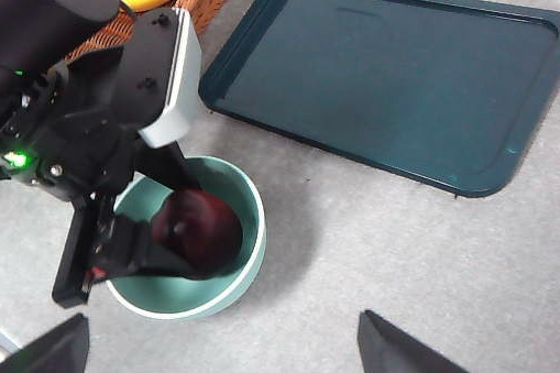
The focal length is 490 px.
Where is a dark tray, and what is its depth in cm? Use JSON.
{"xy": [428, 88], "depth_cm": 37.7}
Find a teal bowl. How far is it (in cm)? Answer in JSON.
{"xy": [154, 297], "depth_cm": 33.6}
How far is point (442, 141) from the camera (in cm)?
35.4
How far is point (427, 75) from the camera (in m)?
0.382
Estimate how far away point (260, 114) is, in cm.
41.9
